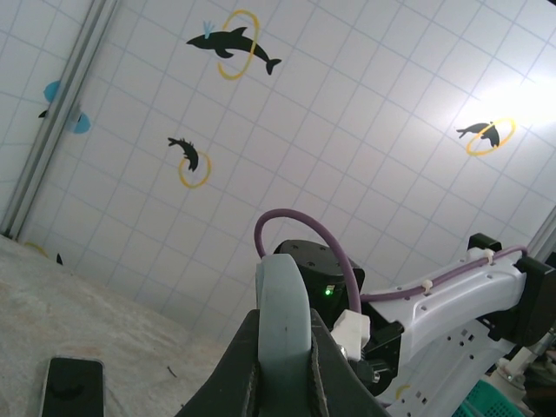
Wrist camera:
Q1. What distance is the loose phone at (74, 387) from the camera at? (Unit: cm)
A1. Close to 44.3 cm.

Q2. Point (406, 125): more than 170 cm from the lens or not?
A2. no

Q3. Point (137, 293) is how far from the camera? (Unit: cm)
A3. It's roughly 77.1 cm from the lens.

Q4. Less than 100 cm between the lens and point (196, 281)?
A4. yes

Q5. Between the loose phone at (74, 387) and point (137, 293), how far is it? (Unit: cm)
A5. It comes to 33.4 cm.

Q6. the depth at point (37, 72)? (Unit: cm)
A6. Point (37, 72) sits about 60.0 cm away.

